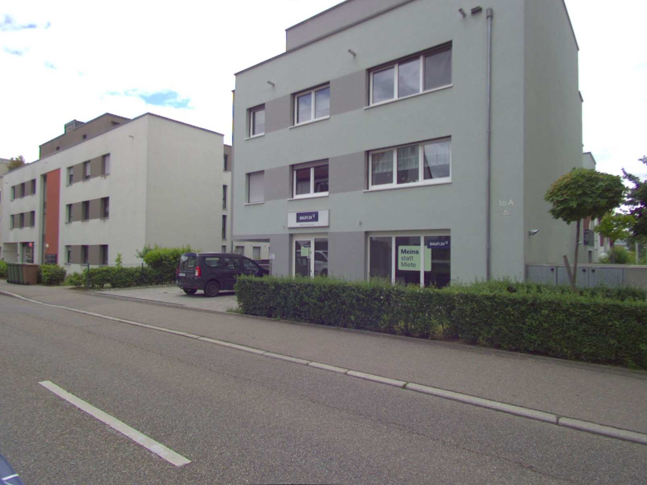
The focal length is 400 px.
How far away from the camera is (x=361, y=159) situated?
13.7m

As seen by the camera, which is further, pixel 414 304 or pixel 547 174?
pixel 547 174

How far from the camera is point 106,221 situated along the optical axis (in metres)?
25.3

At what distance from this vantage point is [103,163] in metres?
26.0

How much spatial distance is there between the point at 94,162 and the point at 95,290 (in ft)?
45.7

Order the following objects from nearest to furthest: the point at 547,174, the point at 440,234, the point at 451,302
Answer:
the point at 451,302
the point at 440,234
the point at 547,174

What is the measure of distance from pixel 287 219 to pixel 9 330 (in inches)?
376

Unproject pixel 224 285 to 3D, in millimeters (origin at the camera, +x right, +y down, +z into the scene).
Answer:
(-3716, 1571, 14883)

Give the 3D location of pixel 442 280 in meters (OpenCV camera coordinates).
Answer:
(4.88, 1.53, 16.99)

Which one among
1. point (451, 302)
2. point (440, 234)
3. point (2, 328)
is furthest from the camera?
point (440, 234)

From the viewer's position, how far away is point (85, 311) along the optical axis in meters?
11.3

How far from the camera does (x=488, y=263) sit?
11.2 metres

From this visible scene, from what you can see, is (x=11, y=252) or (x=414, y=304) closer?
(x=414, y=304)

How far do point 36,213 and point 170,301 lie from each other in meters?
28.8

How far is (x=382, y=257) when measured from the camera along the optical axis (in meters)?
16.6

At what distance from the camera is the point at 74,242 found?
2838cm

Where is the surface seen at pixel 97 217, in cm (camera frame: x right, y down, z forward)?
(-1510, -164, 2607)

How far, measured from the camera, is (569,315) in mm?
5999

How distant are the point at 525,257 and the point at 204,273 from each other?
33.1 feet

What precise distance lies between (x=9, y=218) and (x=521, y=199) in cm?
4602

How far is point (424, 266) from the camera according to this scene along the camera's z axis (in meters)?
12.5

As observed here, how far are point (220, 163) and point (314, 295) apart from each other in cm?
1995

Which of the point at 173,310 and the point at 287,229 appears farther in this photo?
the point at 287,229
